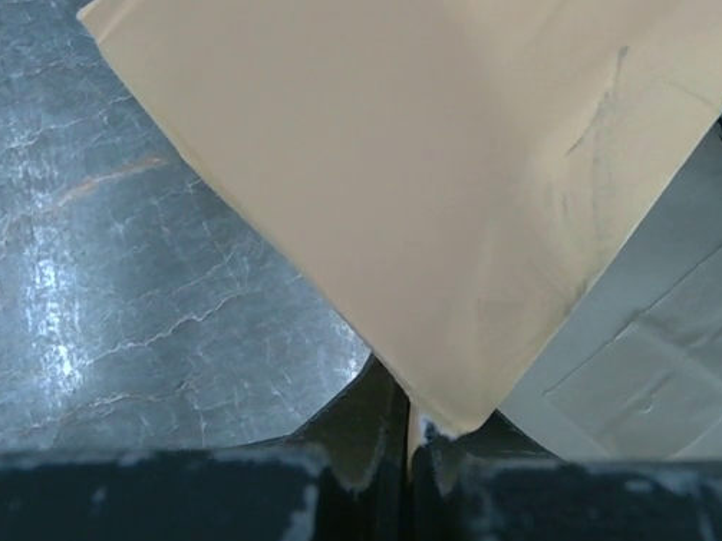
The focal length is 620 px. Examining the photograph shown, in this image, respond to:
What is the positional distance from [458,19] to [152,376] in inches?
11.29

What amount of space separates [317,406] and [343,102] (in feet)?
0.96

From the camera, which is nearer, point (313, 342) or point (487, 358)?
point (487, 358)

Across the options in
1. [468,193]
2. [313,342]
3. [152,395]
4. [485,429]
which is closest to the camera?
[485,429]

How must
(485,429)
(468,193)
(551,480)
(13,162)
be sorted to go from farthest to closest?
(13,162) > (468,193) > (485,429) > (551,480)

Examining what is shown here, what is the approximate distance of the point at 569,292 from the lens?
0.329 ft

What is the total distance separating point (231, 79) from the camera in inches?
4.46

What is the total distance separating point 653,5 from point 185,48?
0.08 m

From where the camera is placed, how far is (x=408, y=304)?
0.340 ft

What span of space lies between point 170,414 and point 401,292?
0.28 meters

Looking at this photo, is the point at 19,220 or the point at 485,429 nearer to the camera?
the point at 485,429

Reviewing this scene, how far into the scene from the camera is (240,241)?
1.130ft

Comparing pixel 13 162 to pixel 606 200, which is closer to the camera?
pixel 606 200

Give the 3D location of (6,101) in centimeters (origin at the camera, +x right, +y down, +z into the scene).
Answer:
(-16.2, -7.8, 29.7)

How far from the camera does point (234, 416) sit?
0.36 m

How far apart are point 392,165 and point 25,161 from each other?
0.26 m

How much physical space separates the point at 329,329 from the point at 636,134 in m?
0.28

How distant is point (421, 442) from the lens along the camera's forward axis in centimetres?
8.0

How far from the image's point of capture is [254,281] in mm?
351

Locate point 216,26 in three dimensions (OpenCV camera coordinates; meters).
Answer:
(-0.026, -0.045, 0.115)

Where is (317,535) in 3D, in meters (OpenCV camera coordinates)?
(-0.002, 0.015, 0.036)

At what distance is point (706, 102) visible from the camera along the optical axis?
10.0 centimetres

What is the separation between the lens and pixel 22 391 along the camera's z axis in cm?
32.5
